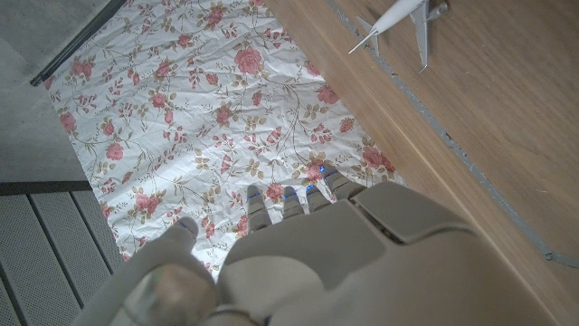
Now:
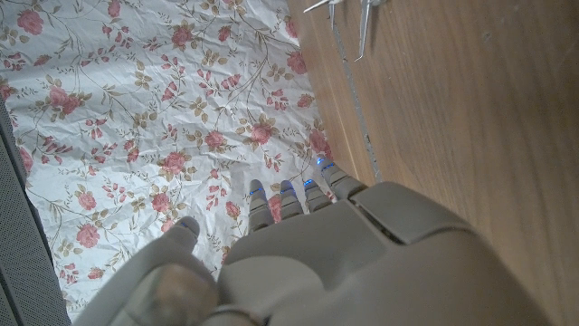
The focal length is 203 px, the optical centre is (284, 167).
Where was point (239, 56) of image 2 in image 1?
[275, 111]
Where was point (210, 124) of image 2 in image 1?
[267, 179]
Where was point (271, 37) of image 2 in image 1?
[297, 84]
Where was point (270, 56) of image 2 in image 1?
[301, 100]
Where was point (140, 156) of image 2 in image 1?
[216, 229]
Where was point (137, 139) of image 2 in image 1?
[209, 214]
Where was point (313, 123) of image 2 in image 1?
[362, 142]
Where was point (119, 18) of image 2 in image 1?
[174, 122]
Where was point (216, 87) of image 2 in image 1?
[263, 145]
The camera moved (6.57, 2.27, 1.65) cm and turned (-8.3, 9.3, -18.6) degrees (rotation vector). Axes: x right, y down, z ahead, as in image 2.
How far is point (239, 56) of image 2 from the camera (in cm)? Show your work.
Match in image 1: (275, 111)
Lens distortion: small, but non-square pixels can throw off triangulation
Estimated depth ≈ 54.7 cm
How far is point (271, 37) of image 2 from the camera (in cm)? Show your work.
Match in image 1: (297, 84)
Lens distortion: small, but non-square pixels can throw off triangulation
Estimated depth ≈ 55.8 cm
